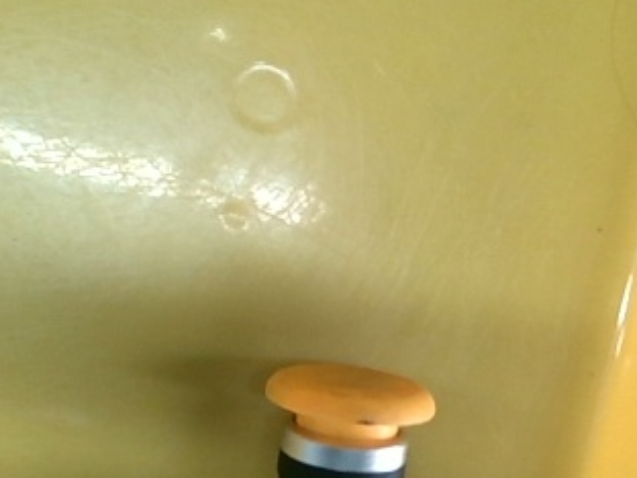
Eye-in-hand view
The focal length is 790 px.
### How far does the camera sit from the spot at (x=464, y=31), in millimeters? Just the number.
203

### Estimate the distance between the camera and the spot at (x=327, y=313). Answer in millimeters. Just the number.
197

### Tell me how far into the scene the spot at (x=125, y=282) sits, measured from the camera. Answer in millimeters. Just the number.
190

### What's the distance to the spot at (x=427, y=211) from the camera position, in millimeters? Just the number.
201

